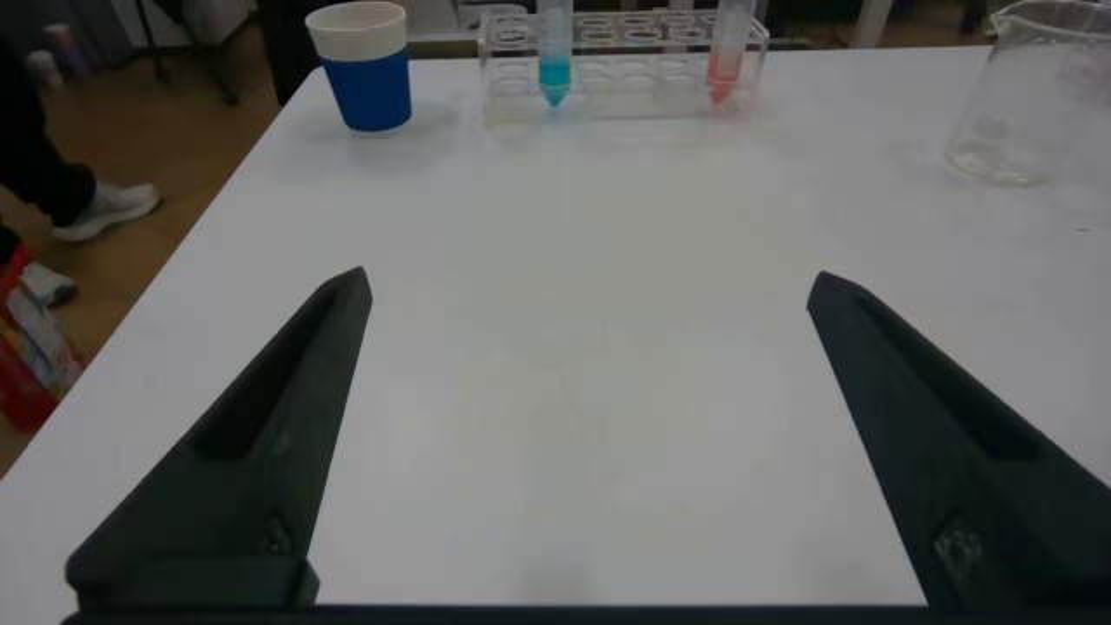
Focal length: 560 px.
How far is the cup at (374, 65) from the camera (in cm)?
43.7
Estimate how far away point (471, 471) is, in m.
0.251
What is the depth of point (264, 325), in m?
0.321
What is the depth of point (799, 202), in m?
0.402
